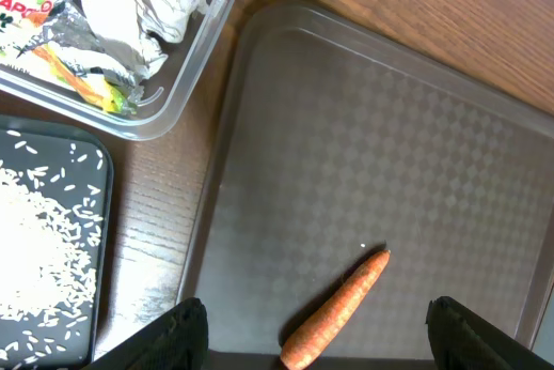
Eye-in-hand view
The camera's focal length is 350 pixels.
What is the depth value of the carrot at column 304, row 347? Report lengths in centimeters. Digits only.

28.6

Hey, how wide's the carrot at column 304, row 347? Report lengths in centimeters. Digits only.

2.3

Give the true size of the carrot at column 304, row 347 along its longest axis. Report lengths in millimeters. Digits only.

126

